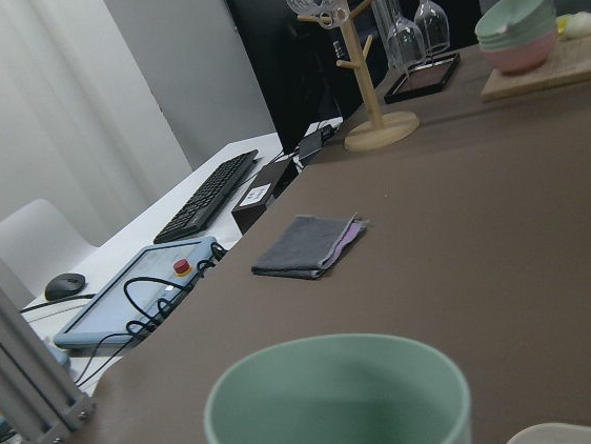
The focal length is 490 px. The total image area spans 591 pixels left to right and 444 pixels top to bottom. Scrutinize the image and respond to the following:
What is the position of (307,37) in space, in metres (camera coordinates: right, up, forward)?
(0.028, 0.428, 1.144)

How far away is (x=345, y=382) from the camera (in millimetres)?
169

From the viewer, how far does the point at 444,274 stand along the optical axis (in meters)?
0.51

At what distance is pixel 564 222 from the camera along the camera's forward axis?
1.646 feet

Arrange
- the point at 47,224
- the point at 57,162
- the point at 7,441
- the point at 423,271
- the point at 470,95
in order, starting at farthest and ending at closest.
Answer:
the point at 57,162 → the point at 47,224 → the point at 470,95 → the point at 7,441 → the point at 423,271

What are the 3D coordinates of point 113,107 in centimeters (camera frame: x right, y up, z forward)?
(-89.0, 55.7, 242.8)

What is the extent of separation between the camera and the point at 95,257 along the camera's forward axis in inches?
50.79

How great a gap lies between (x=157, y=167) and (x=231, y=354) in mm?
2157

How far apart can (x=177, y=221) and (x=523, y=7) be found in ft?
2.83

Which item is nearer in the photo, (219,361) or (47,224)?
(219,361)

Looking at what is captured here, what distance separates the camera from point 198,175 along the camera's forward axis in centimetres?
159.2

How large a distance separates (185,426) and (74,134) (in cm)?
235.1

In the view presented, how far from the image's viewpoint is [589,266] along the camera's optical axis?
0.43 m

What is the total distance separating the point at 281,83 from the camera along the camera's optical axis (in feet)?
3.25

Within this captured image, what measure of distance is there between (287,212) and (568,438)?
1.832 feet

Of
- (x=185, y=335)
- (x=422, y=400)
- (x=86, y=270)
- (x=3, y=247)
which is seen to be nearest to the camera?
(x=422, y=400)

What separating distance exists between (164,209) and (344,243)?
0.89 m

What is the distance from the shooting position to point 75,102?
248.5 cm

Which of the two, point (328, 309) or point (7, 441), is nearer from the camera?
point (328, 309)

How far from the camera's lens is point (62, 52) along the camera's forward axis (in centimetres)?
239.6

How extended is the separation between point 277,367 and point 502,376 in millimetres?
271

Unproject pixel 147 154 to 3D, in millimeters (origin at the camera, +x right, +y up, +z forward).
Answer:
(-750, 344, 2516)

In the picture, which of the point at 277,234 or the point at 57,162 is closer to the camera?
the point at 277,234
